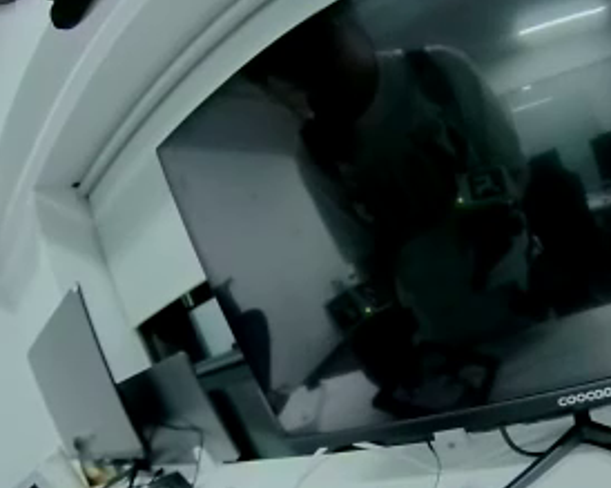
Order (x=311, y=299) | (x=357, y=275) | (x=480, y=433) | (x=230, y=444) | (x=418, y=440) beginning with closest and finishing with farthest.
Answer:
(x=357, y=275) → (x=311, y=299) → (x=480, y=433) → (x=418, y=440) → (x=230, y=444)

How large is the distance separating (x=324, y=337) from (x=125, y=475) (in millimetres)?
932

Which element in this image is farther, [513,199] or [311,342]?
[311,342]

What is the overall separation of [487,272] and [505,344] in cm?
5.6

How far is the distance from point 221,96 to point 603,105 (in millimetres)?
298

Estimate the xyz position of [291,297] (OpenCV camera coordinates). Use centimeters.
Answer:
(-1.4, 4.7, 30.2)

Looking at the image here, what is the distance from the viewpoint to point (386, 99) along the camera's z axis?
0.783 ft

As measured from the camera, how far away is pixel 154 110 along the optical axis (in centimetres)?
106.1

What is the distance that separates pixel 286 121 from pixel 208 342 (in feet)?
4.02

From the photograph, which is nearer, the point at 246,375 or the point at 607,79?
the point at 607,79

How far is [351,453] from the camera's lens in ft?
1.50

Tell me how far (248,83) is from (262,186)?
90 mm

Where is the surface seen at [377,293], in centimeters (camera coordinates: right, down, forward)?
(5.6, 3.7, 25.8)

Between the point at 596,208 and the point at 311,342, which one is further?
the point at 311,342

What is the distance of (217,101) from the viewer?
320mm

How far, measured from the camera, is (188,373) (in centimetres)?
60.4

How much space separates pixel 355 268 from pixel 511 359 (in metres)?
0.14

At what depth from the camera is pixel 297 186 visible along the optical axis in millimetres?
284

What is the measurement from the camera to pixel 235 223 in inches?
12.75

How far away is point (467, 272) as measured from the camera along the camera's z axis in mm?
220

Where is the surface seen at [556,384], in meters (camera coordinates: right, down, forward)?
(0.185, 0.096, 0.188)

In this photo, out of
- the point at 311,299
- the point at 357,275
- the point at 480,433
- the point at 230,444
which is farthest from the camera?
the point at 230,444

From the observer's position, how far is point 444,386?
0.774ft
